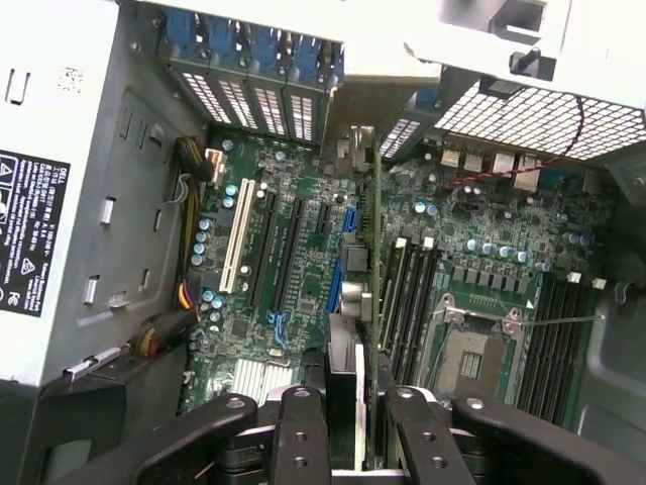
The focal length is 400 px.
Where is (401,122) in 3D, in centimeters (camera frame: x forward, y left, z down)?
(22.5, -4.5, -7.1)

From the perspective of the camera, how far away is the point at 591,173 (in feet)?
0.955

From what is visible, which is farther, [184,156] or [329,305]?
[329,305]

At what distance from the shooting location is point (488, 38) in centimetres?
16.4

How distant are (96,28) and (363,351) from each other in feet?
0.556

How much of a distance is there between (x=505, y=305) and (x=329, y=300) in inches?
5.49

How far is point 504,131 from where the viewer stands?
0.259 meters

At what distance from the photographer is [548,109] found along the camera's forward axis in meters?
0.213

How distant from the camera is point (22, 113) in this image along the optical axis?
163mm

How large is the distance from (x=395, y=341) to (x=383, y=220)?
0.094 metres

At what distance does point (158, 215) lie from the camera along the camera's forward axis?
0.829 feet

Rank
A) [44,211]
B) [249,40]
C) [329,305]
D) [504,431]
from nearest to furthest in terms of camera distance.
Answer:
[504,431], [44,211], [249,40], [329,305]

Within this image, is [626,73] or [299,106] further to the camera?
[299,106]

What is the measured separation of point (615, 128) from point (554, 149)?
0.154ft

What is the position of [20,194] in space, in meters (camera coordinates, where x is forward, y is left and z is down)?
(0.163, 0.125, -0.022)

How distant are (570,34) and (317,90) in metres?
0.278

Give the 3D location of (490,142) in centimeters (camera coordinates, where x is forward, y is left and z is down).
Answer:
(28.0, -11.9, -7.4)

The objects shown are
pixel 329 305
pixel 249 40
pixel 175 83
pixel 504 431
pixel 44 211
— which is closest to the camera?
pixel 504 431

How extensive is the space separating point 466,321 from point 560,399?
98 mm

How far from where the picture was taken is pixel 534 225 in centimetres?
31.6

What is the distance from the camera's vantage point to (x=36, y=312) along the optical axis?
0.534ft

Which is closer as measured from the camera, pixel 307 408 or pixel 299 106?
pixel 307 408

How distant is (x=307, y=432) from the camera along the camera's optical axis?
0.087 metres
